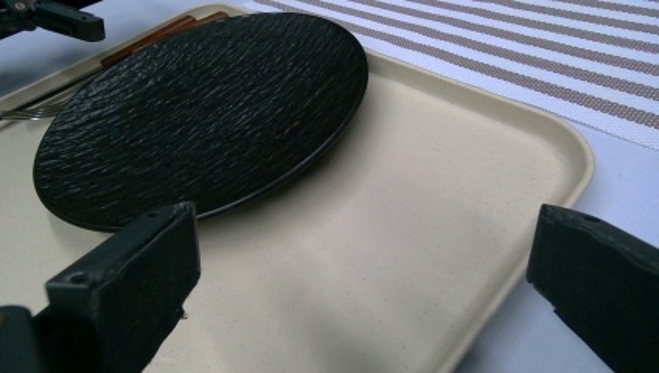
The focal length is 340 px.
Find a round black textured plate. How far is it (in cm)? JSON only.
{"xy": [199, 123], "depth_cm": 21.2}
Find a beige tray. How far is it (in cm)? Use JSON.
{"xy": [364, 268], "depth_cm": 14.3}
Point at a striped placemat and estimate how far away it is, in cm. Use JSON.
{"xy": [561, 55], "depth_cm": 21.5}
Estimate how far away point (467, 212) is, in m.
0.15
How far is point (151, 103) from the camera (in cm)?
23.3
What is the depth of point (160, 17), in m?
0.38
